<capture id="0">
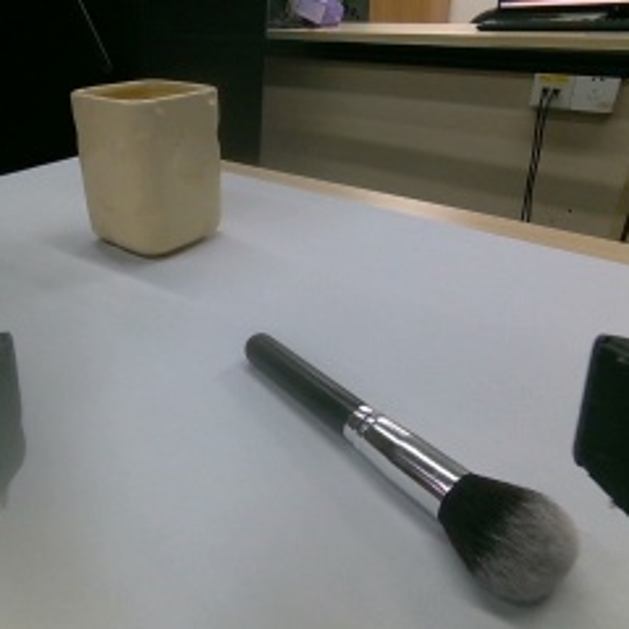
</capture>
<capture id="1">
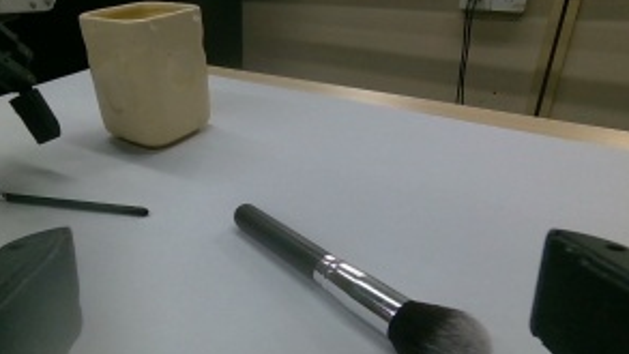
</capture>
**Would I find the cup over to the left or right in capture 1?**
Left.

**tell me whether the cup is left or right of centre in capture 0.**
Left.

